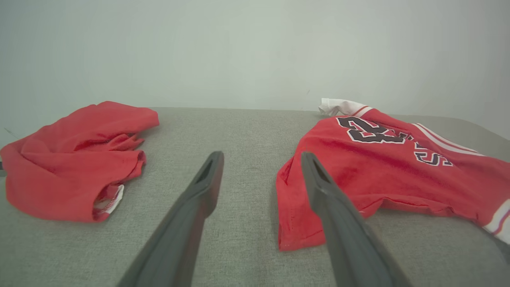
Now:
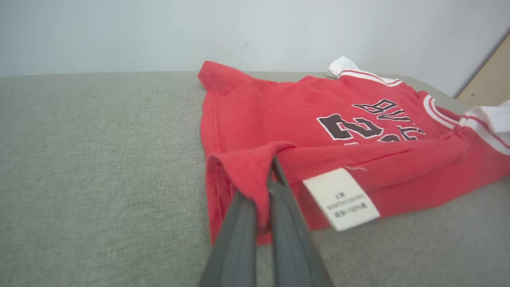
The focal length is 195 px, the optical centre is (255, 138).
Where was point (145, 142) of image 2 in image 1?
[252, 144]
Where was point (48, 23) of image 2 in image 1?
[187, 77]
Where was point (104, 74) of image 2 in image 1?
[222, 109]
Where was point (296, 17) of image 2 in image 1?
[352, 70]
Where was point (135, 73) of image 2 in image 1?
[239, 109]
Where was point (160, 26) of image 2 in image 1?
[251, 79]
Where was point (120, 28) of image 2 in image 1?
[227, 81]
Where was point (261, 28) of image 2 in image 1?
[322, 79]
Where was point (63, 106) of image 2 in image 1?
[208, 124]
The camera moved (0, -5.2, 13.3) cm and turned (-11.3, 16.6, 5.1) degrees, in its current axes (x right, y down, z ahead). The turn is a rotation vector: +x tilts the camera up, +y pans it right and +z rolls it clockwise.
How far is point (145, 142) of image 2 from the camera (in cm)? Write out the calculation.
Match in image 1: (252, 144)
Lens distortion: small
Without the rotation = (252, 144) rotated by (11.3, -16.6, -5.1) degrees = (192, 107)
Shift in x = 192 - 145 = 47 px
Pixels from centre = 192 - 255 = -63 px
Depth = (focal length * move right - pixels from centre * move ahead) / shift = (195 * 0 - (-63) * 13.3) / 47 = (0 - (-837.9)) / 47 = 837.9 / 47 = 17.8 cm
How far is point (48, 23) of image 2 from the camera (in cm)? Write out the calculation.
Match in image 1: (187, 77)
Lens distortion: too large to triangulate
Estimated depth: about 33.4 cm
